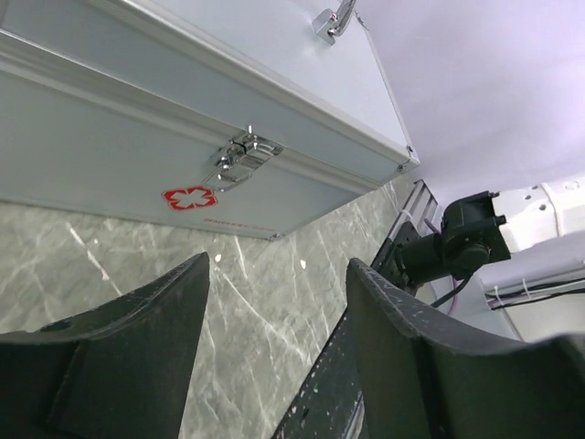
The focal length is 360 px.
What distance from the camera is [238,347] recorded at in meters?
0.283

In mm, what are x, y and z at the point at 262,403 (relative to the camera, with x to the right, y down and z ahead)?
(-22, 142, 279)

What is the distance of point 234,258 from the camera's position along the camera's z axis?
316 millimetres

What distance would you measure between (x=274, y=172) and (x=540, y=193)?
332 millimetres

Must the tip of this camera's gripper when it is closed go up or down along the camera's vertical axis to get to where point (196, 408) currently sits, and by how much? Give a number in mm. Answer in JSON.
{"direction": "down", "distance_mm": 109}

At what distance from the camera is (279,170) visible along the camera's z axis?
0.762ft

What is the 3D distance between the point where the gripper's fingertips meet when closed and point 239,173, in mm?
82

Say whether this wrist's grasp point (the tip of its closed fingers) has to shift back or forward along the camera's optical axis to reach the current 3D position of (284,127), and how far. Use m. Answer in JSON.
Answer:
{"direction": "forward", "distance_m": 0.043}

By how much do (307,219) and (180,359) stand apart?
22.3cm

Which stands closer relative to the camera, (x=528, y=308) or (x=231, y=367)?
(x=231, y=367)

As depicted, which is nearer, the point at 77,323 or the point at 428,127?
the point at 77,323

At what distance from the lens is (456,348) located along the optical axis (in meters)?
0.056

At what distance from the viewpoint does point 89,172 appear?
0.654 ft

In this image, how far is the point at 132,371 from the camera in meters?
0.077

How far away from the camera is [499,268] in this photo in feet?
2.445

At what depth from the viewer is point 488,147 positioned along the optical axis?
678 mm

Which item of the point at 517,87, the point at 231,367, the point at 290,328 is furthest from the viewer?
the point at 517,87

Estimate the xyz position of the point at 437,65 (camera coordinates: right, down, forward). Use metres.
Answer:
(0.271, -0.290, 0.659)

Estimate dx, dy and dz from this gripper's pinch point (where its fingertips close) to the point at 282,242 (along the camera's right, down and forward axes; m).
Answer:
(-0.003, 0.004, 0.221)

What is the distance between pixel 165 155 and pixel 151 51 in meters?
0.068

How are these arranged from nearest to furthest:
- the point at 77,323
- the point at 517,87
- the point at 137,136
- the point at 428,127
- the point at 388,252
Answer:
the point at 77,323 < the point at 137,136 < the point at 388,252 < the point at 517,87 < the point at 428,127

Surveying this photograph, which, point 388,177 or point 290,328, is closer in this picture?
point 388,177

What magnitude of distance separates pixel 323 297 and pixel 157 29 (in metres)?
0.305

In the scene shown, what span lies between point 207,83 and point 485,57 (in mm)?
642

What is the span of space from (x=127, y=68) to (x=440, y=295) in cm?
56.2

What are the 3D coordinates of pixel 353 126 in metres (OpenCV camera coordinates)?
(0.036, -0.055, 0.207)

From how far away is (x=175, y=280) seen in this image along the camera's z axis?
0.111m
